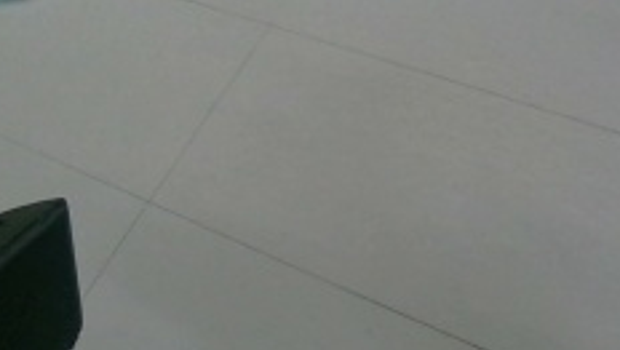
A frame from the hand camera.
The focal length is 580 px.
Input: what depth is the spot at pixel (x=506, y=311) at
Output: The estimated depth of the spot at pixel (x=506, y=311) from the camera is 17.9 cm.
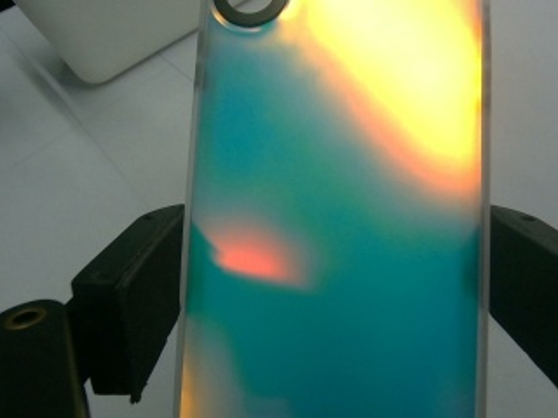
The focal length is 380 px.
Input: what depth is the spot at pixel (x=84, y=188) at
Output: The estimated depth of the spot at pixel (x=84, y=188) from the camera is 28.0 cm.
